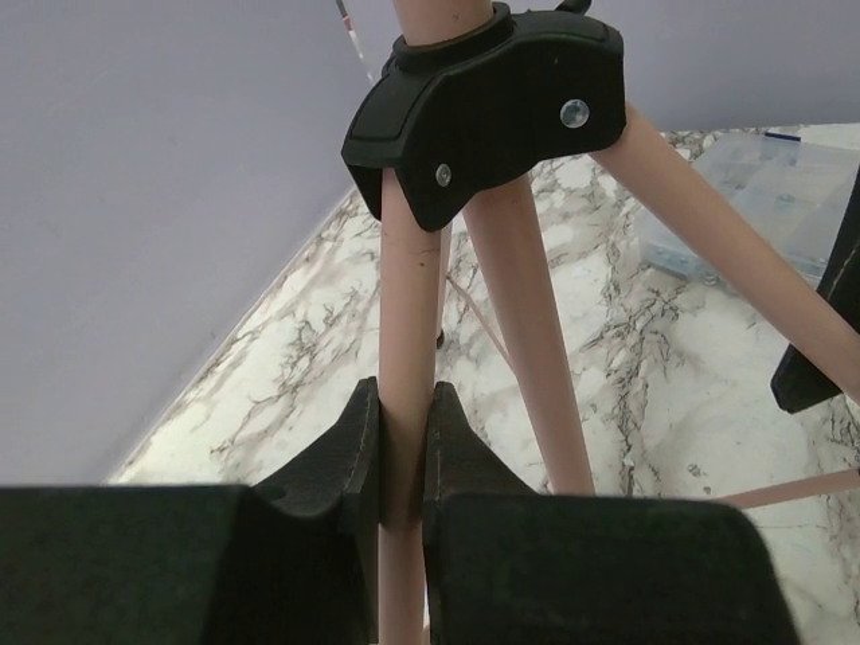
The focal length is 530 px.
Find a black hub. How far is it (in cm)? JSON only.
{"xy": [497, 108], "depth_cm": 11.0}
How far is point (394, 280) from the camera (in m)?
0.114
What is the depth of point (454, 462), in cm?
8.8
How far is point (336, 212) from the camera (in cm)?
64.0
